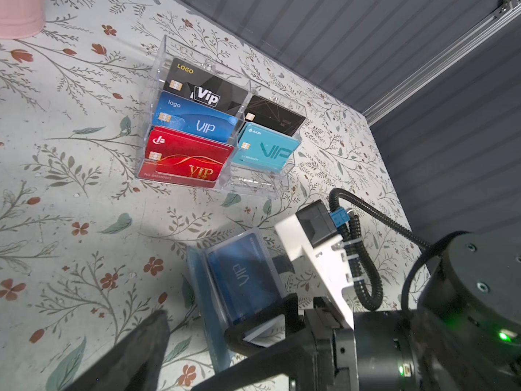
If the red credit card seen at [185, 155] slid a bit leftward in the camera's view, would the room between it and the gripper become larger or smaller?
Larger
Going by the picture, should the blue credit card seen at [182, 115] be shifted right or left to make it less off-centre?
Right
